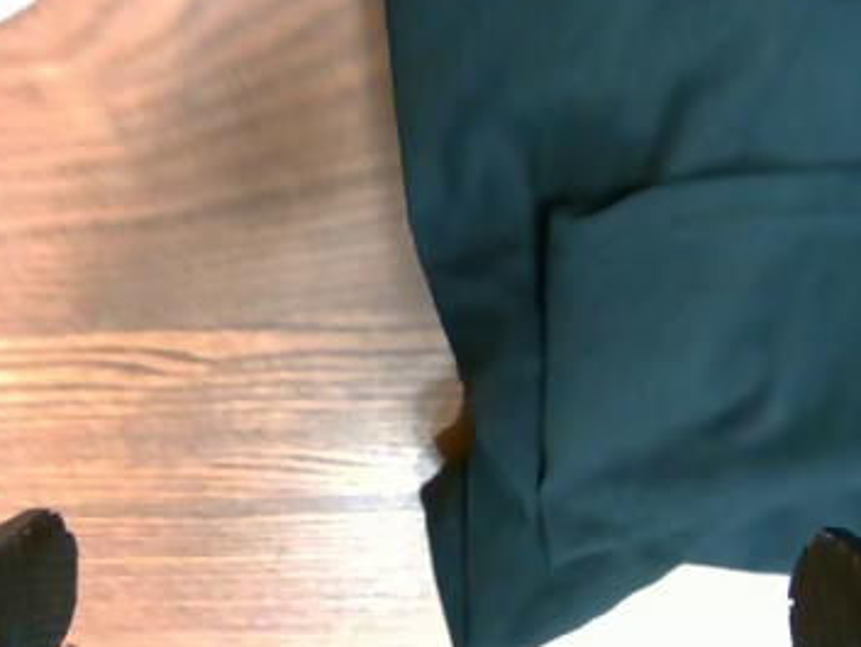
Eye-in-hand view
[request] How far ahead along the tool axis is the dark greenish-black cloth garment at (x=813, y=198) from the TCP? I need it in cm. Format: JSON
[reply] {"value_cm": 16.6}
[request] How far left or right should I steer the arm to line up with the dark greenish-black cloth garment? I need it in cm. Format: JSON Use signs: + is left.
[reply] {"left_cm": -11.9}
